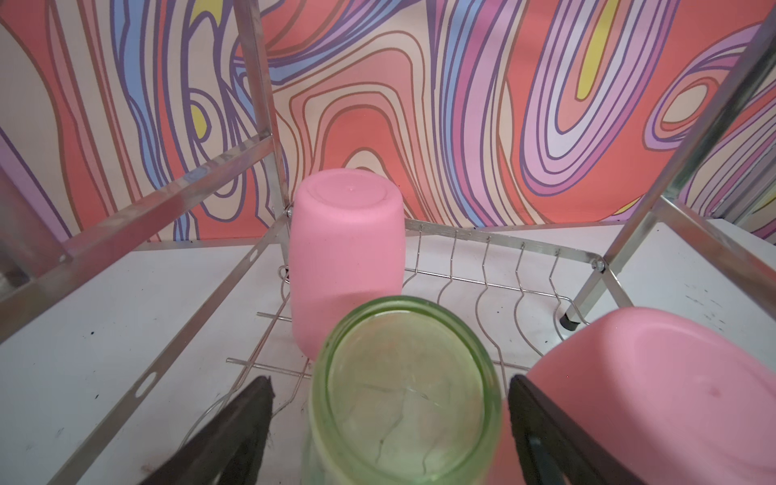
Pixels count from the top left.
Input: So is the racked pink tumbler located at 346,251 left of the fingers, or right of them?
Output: Left
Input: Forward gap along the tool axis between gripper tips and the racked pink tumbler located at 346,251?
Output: 56 millimeters
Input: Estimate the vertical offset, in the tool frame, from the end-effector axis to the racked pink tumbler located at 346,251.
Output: Up by 22 millimeters
